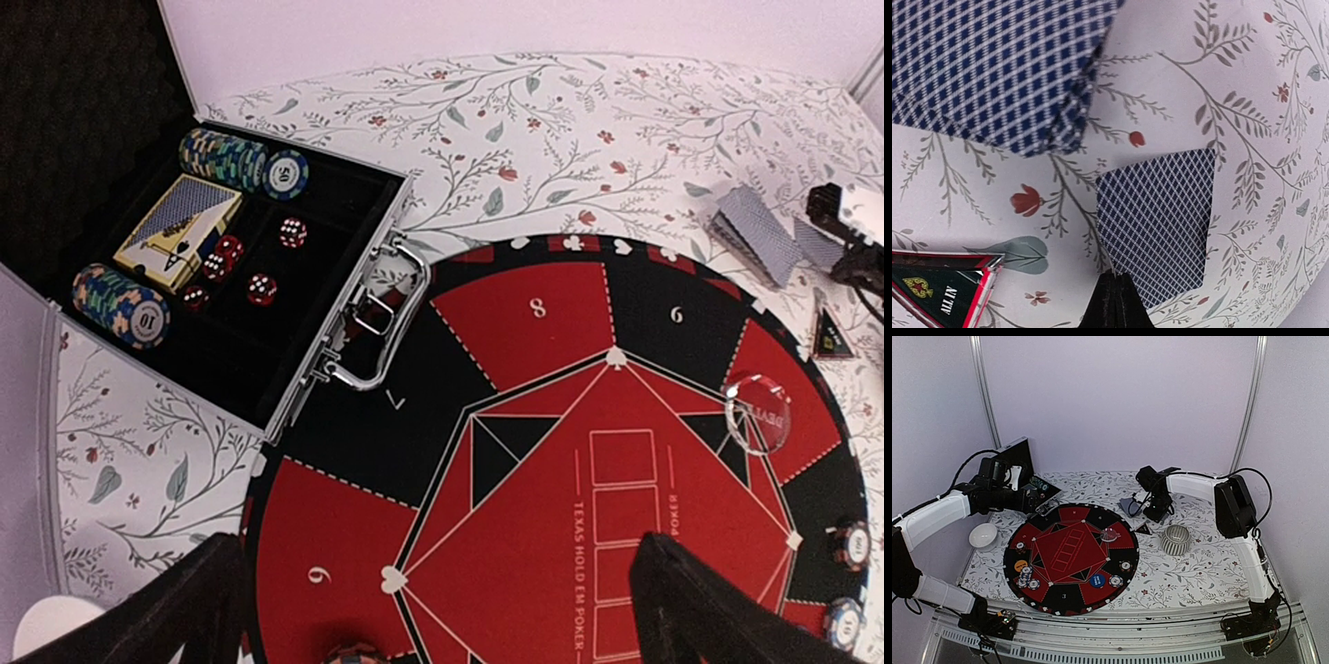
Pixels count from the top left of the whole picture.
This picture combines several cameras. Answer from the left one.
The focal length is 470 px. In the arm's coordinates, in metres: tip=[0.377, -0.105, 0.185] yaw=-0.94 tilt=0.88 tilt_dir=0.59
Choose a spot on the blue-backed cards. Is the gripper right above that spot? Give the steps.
Blue-backed cards: at (757, 230)
Spot straight below the gripper: (422, 544)
Error right in the picture ≈ 0.279 m
Error up in the picture ≈ 0.223 m
Picture right, in the arm's axes = (cos(yaw), sin(yaw)) = (cos(-0.94), sin(-0.94)) = (0.590, -0.808)
Picture up, in the arm's axes = (-sin(yaw), cos(yaw)) = (0.808, 0.590)
Move = error right · picture right + error up · picture up = 0.279 · (0.590, -0.808) + 0.223 · (0.808, 0.590) = (0.345, -0.094) m
Target = tip + move = (0.377, -0.105) + (0.345, -0.094) = (0.722, -0.199) m
Distance to move = √(0.345² + (-0.094)²) = 0.358 m
Lined up (within 0.02 m)? 0.358 ≥ 0.02, so no
